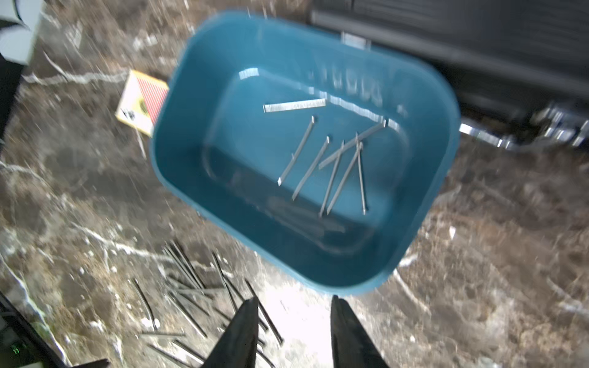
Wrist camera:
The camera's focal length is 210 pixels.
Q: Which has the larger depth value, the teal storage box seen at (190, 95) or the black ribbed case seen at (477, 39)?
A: The teal storage box.
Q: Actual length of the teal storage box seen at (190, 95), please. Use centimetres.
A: Approximately 24.6 centimetres.
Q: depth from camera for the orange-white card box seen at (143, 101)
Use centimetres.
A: Approximately 27.6 centimetres.
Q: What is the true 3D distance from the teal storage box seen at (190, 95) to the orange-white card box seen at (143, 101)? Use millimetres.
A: Approximately 103 millimetres.
